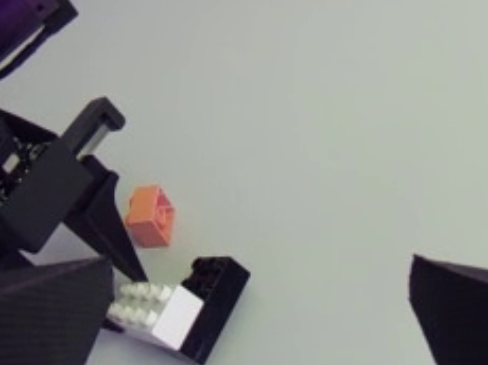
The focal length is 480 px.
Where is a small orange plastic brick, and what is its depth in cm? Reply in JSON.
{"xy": [151, 209], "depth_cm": 31.5}
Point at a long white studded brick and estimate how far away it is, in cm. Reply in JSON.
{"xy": [155, 308], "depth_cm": 24.3}
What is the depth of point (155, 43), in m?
0.523
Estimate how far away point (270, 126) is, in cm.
38.8
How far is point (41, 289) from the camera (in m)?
0.077
